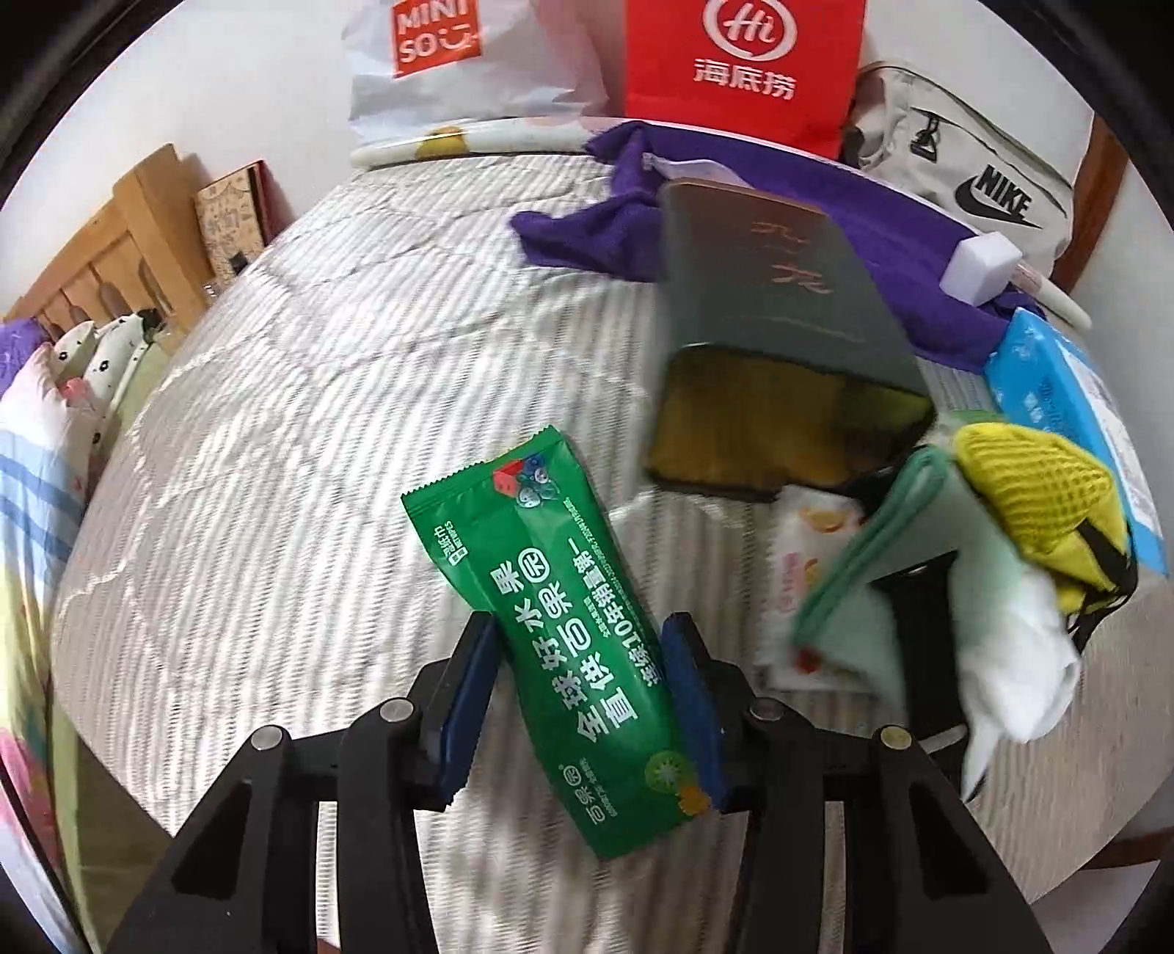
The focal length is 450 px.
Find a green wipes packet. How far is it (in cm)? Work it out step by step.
Location: (515, 528)
Edges: (515, 674), (641, 609)
Size in pixels = √((641 − 515)² + (674 − 609)²) = 142 px
Actual size ≈ 3.8 cm
Depth = focal length × actual size ÷ size in pixels = 450 × 3.8 ÷ 142 = 12.0 cm
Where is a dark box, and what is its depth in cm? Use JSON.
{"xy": [789, 376], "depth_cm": 9.5}
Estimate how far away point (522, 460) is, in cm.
13.1
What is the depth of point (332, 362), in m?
0.182
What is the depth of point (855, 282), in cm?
11.1
